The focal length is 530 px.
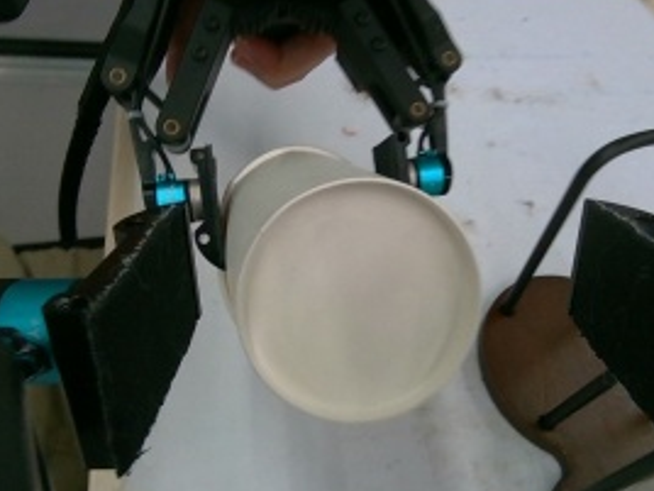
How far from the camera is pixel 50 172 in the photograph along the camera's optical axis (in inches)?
42.63

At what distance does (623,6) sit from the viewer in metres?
0.546

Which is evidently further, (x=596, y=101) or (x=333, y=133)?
(x=596, y=101)

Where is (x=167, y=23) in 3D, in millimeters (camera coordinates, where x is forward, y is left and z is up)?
(174, 51, 71)

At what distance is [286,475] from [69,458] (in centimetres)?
14.8

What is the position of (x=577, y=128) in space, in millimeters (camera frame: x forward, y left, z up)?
(414, -197, 92)

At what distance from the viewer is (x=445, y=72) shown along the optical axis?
0.183 metres

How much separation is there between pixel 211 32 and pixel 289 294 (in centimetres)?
9.1

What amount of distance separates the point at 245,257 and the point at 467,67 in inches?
14.89

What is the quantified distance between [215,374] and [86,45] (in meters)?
1.241

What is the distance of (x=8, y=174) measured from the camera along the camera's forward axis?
1069 millimetres

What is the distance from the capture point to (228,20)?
0.560 ft

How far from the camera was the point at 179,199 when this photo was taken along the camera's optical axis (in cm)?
16.9

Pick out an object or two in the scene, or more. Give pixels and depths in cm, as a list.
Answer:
- cup stand (533, 348): 27.7 cm
- paper cup (350, 294): 13.7 cm

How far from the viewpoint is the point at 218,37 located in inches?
6.70

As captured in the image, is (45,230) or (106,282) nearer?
(106,282)

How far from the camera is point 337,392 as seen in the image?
14.0 cm

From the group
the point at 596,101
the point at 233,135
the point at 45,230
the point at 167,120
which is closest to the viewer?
the point at 167,120
